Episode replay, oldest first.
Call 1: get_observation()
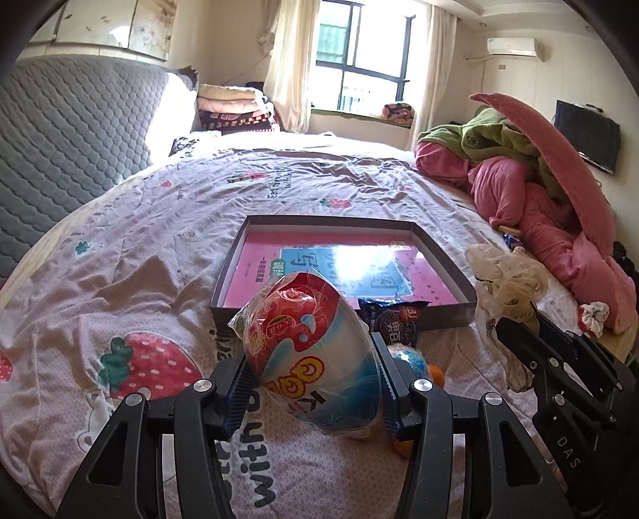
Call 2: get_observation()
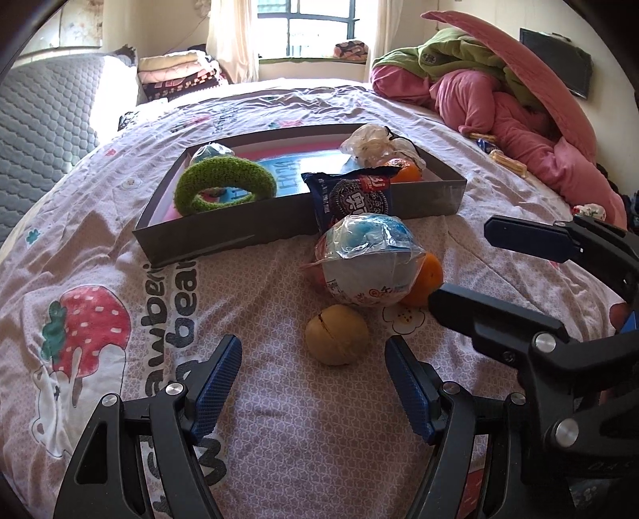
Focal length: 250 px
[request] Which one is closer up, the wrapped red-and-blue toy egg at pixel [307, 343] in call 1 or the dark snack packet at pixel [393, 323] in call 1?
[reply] Should be the wrapped red-and-blue toy egg.
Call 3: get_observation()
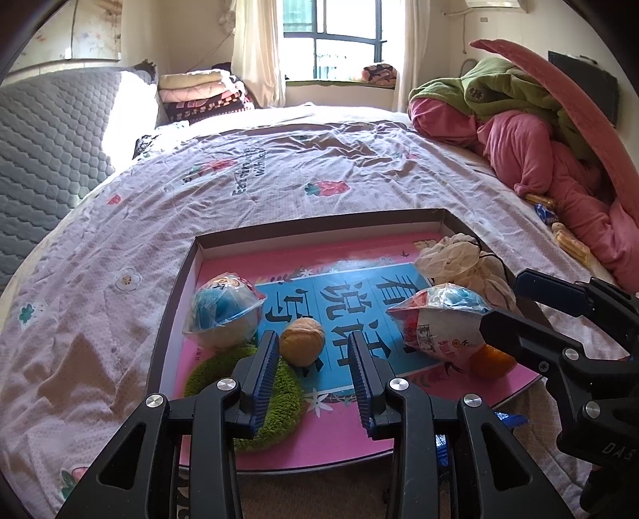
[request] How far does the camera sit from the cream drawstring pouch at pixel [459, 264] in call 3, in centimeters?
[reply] About 17.6 cm.
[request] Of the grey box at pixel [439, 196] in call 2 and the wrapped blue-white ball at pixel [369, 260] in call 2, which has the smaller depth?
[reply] The wrapped blue-white ball, I think.
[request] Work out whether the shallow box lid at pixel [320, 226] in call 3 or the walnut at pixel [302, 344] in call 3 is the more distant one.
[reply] The shallow box lid is further.
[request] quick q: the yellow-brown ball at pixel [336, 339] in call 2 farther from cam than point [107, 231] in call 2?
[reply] No.
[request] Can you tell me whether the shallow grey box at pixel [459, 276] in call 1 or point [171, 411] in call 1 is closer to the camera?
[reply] Point [171, 411] in call 1 is the nearer one.
